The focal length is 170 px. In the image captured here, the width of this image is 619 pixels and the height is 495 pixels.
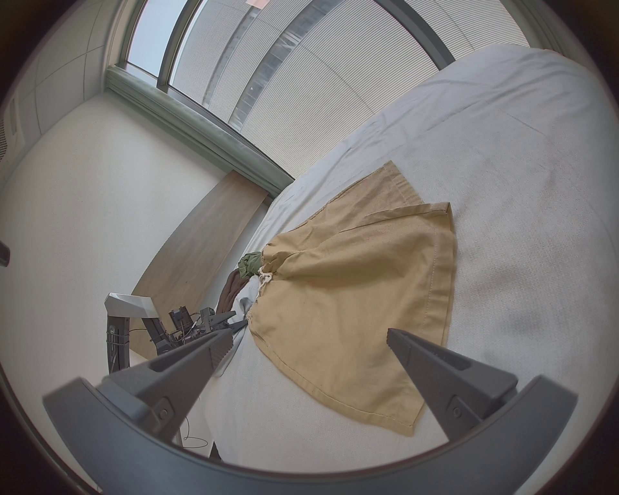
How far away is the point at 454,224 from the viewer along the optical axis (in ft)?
0.505

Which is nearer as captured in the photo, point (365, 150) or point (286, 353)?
point (286, 353)

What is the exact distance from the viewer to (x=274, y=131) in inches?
43.08

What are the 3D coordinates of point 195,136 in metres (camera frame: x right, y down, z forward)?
(-0.941, -0.921, 1.050)

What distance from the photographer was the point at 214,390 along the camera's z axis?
14.21 inches

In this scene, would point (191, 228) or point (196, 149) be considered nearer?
point (191, 228)

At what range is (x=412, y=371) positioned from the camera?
0.060 m

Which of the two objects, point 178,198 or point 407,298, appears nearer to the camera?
point 407,298

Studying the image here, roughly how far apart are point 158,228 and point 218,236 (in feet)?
1.393

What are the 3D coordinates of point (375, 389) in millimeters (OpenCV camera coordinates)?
(65, 139, 128)

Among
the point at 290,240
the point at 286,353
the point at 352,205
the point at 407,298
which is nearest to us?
the point at 407,298

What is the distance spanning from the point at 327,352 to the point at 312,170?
0.975 meters

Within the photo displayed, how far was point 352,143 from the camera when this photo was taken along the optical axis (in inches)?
26.29

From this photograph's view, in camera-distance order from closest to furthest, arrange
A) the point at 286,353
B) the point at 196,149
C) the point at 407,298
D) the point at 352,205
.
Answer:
the point at 407,298
the point at 286,353
the point at 352,205
the point at 196,149

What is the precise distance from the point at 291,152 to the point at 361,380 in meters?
1.397

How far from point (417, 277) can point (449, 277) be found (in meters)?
0.033

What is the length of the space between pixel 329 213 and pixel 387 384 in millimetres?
362

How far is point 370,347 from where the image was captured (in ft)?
0.514

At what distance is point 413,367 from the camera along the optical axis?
2.38 inches

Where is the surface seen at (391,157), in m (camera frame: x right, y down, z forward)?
(0.195, -0.215, 0.341)

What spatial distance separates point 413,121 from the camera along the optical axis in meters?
0.354

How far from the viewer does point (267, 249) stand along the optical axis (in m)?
0.476

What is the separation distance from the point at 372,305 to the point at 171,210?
1.341 meters
